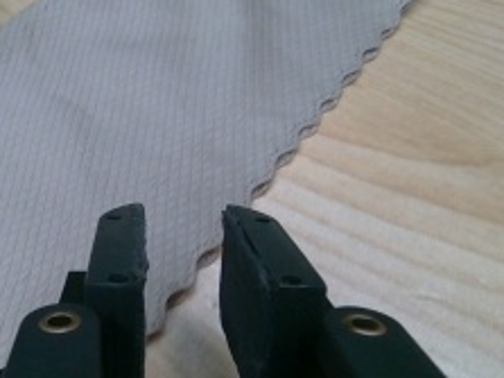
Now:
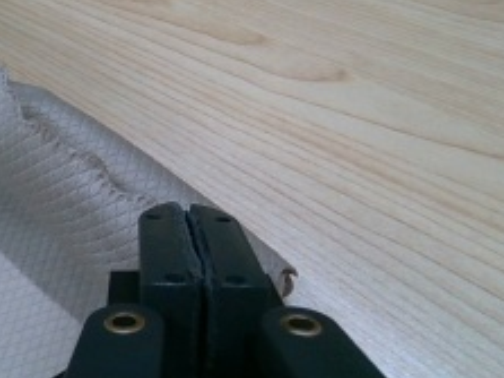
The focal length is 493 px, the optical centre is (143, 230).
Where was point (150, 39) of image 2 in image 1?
out of view
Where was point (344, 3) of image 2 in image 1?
out of view
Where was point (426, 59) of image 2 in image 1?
out of view
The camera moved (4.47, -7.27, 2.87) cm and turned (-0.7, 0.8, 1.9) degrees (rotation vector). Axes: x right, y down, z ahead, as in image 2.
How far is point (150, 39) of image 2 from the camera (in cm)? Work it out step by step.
Same point in image 1: out of view, so can't triangulate
Depth by eye ≈ 19.3 cm
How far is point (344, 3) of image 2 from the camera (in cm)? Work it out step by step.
Same point in image 1: out of view, so can't triangulate
Depth by eye ≈ 19.0 cm
